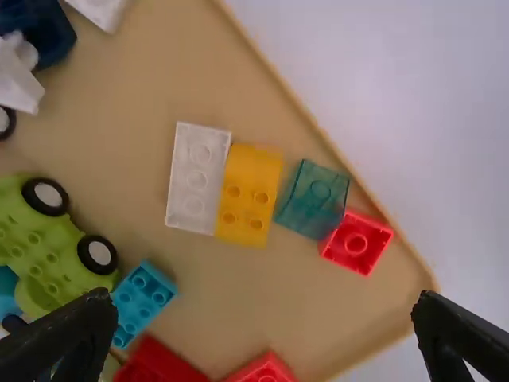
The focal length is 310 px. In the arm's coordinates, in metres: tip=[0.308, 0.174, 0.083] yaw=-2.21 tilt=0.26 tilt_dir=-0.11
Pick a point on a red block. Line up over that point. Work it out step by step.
Red block: at (355, 246)
Where the gripper would land: (284, 213)
Gap right in the picture ≈ 0.043 m
Gap up in the picture ≈ -0.018 m
Picture right, in the arm's axes = (cos(yaw), sin(yaw)) = (cos(-2.21), sin(-2.21)) = (-0.597, -0.803)
Picture up, in the arm's axes = (-sin(yaw), cos(yaw)) = (0.803, -0.597)
Move = gap right × picture right + gap up × picture up = 0.043 × (-0.597, -0.803) + (-0.018) × (0.803, -0.597) = (-0.040, -0.024) m
Target = tip + move = (0.308, 0.174) + (-0.040, -0.024) = (0.268, 0.150) m
Distance to move = √((-0.040)² + (-0.024)²) = 0.047 m
Lined up to begin with (within 0.02 m)? 0.047 ≥ 0.02, so no
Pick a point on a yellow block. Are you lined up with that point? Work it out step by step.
Yellow block: at (253, 169)
Where the gripper would land: (284, 213)
Gap right in the picture ≈ -0.017 m
Gap up in the picture ≈ 0.028 m
Picture right, in the arm's axes = (cos(yaw), sin(yaw)) = (cos(-2.21), sin(-2.21)) = (-0.597, -0.803)
Picture up, in the arm's axes = (-sin(yaw), cos(yaw)) = (0.803, -0.597)
Move = gap right × picture right + gap up × picture up = -0.017 × (-0.597, -0.803) + 0.028 × (0.803, -0.597) = (0.033, -0.003) m
Target = tip + move = (0.308, 0.174) + (0.033, -0.003) = (0.341, 0.171) m
Distance to move = √(0.033² + (-0.003)²) = 0.033 m
Lined up (within 0.02 m)? 0.033 ≥ 0.02, so no
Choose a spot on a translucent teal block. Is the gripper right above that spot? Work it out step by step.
Translucent teal block: at (310, 208)
Where the gripper would land: (284, 213)
Gap right in the picture ≈ 0.016 m
Gap up in the picture ≈ 0.003 m
Picture right, in the arm's axes = (cos(yaw), sin(yaw)) = (cos(-2.21), sin(-2.21)) = (-0.597, -0.803)
Picture up, in the arm's axes = (-sin(yaw), cos(yaw)) = (0.803, -0.597)
Move = gap right × picture right + gap up × picture up = 0.016 × (-0.597, -0.803) + 0.003 × (0.803, -0.597) = (-0.007, -0.015) m
Target = tip + move = (0.308, 0.174) + (-0.007, -0.015) = (0.301, 0.159) m
Distance to move = √((-0.007)² + (-0.015)²) = 0.017 m
Lined up (within 0.02 m)? 0.017 < 0.02, so yes
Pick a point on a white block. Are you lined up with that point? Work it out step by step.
White block: at (202, 147)
Where the gripper would land: (284, 213)
Gap right in the picture ≈ -0.048 m
Gap up in the picture ≈ 0.041 m
Picture right, in the arm's axes = (cos(yaw), sin(yaw)) = (cos(-2.21), sin(-2.21)) = (-0.597, -0.803)
Picture up, in the arm's axes = (-sin(yaw), cos(yaw)) = (0.803, -0.597)
Move = gap right × picture right + gap up × picture up = -0.048 × (-0.597, -0.803) + 0.041 × (0.803, -0.597) = (0.062, 0.014) m
Target = tip + move = (0.308, 0.174) + (0.062, 0.014) = (0.370, 0.188) m
Distance to move = √(0.062² + 0.014²) = 0.064 m
Lined up (within 0.02 m)? 0.064 ≥ 0.02, so no
